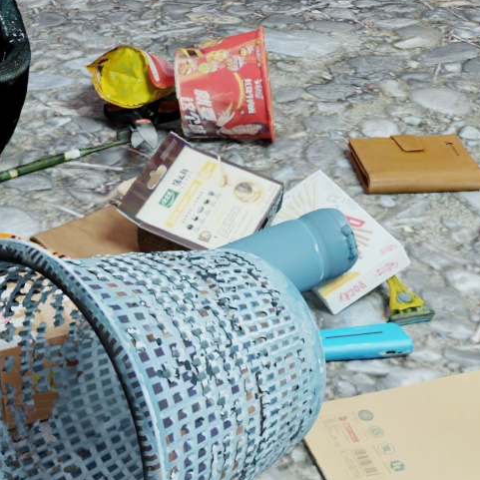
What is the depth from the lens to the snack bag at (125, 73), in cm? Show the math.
Edges: (87, 69), (174, 69)
Physical size across the view ≈ 11.3 cm
Size in the image = 174 - 87 = 87 px
Focal length ≈ 920 px
Distance from the camera = focal length * physical size / size in the image = 920 * 11.3 / 87 = 119.5 cm
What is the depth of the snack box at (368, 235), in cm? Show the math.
Edges: (301, 181), (373, 289)
Physical size across the view ≈ 12.3 cm
Size in the image = sqrt((373 - 301)^2 + (289 - 181)^2) = 130 px
Distance from the camera = focal length * physical size / size in the image = 920 * 12.3 / 130 = 87.0 cm
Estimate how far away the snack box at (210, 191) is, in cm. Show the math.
Edges: (121, 198), (282, 197)
Physical size across the view ≈ 15.2 cm
Size in the image = sqrt((282 - 121)^2 + (198 - 197)^2) = 161 px
Distance from the camera = focal length * physical size / size in the image = 920 * 15.2 / 161 = 86.9 cm
